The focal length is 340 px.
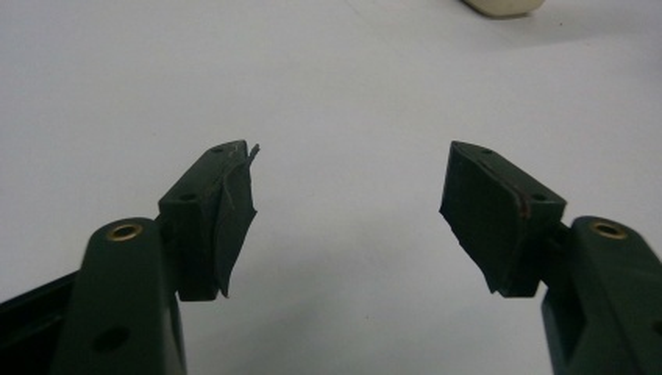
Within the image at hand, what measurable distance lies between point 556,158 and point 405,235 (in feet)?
0.41

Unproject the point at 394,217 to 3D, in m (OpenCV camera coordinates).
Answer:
(0.031, 0.015, 0.165)

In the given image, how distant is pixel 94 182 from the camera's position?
0.15m

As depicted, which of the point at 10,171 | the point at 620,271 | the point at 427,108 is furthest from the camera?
the point at 427,108

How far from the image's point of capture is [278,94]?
0.21 m

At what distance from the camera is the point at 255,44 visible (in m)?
0.24

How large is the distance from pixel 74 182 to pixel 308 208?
0.11 meters

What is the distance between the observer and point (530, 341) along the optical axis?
0.14 meters

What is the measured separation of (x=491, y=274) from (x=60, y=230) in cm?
15.9

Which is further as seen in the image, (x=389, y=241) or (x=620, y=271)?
(x=389, y=241)

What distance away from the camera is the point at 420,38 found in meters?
0.28

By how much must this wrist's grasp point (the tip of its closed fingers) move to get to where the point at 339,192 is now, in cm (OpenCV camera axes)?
(-0.1, 0.7, 6.2)

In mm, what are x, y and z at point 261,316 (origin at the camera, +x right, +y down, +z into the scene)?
(-26, 48, 127)

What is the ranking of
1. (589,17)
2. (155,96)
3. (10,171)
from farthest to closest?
(589,17)
(155,96)
(10,171)

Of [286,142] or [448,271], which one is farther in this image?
[286,142]

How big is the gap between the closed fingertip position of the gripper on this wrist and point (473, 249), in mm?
43

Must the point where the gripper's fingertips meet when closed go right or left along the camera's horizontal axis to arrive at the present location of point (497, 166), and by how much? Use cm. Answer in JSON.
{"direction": "right", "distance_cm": 4.0}

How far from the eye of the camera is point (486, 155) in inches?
3.83

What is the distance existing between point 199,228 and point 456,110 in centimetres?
20.0

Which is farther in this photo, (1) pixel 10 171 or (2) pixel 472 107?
(2) pixel 472 107

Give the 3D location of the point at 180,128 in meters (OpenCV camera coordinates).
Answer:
(-0.080, -0.031, 0.180)

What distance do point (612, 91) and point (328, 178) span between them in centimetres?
26.6

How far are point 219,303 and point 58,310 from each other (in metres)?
0.07

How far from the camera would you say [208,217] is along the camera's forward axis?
0.257 ft

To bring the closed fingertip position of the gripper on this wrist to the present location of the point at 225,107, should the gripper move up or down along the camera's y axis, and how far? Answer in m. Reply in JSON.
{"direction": "up", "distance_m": 0.042}

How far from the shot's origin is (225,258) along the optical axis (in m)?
0.09

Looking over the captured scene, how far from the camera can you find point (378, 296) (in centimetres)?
13.9
